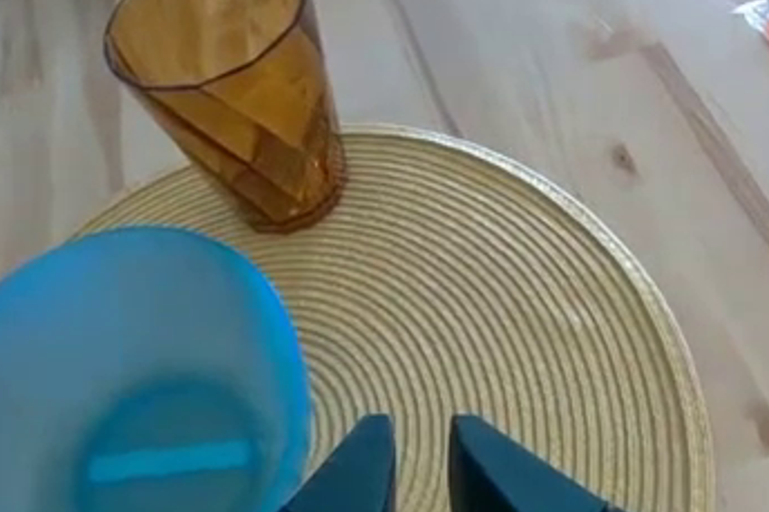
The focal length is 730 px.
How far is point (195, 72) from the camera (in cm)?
33.7
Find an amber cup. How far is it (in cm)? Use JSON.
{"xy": [213, 32], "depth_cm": 33.7}
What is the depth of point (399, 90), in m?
0.408
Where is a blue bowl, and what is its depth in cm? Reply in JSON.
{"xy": [97, 448], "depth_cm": 33.6}
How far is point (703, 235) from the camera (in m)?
0.321
